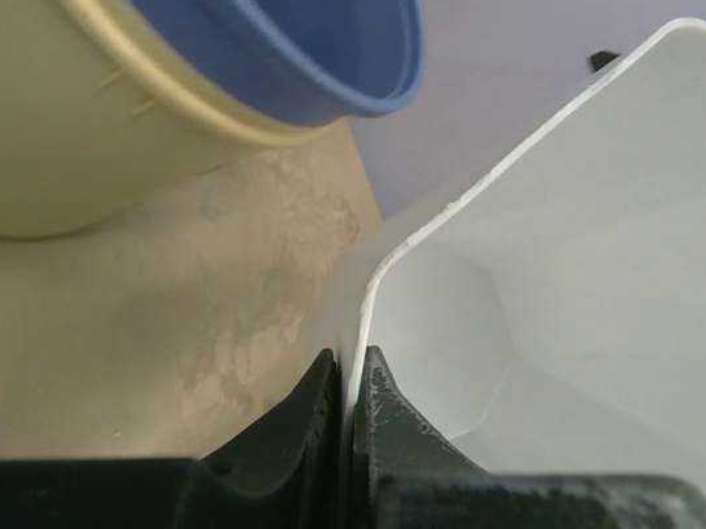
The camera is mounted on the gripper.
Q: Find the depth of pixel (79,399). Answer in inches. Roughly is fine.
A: 16
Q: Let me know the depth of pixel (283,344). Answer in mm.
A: 612
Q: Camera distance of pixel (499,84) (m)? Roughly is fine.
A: 0.77
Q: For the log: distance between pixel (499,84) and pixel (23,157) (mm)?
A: 639
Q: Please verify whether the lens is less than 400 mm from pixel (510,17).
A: No.
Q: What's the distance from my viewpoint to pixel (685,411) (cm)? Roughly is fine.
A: 24
